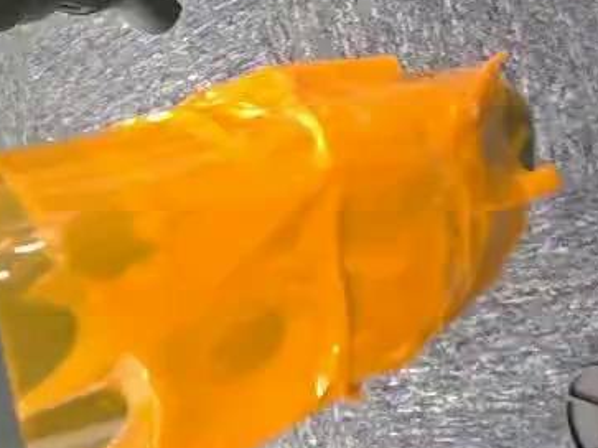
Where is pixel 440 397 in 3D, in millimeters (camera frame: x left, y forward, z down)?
(-132, 689, 162)

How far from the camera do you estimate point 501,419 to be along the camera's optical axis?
2.146ft

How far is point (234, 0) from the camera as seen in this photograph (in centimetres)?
79.8

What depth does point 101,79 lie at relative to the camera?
3.114 ft

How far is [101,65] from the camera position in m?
0.947

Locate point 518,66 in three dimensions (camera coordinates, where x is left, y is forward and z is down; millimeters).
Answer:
(-188, 608, -136)

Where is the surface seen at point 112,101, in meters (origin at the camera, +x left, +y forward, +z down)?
(0.254, 0.938, -0.167)

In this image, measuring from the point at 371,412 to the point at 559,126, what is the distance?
0.340 meters

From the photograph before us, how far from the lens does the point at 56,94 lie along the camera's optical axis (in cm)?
101.1

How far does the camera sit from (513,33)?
1.998 ft

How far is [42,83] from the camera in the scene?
103.3 centimetres

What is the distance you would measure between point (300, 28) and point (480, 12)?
0.661 feet

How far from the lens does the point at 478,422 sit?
670mm

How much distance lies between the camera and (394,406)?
72.2cm
